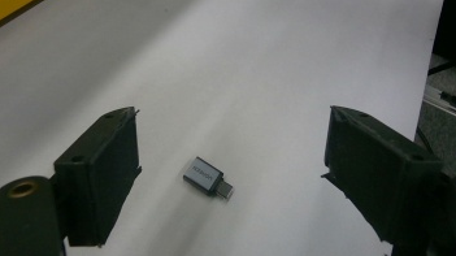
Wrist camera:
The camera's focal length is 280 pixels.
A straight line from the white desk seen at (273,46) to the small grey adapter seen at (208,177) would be twelve centimetres long.
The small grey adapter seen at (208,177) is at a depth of fifteen centimetres.
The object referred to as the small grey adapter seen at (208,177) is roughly three centimetres long.
